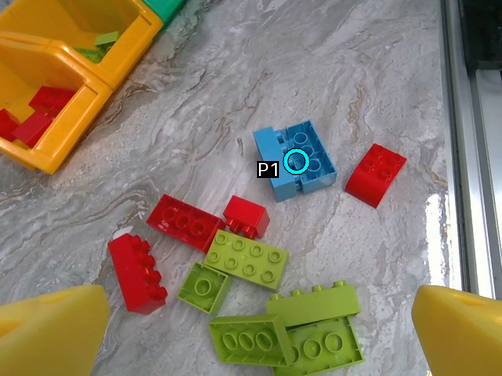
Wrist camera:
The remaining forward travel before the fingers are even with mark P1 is twenty centimetres.
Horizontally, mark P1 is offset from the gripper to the right.
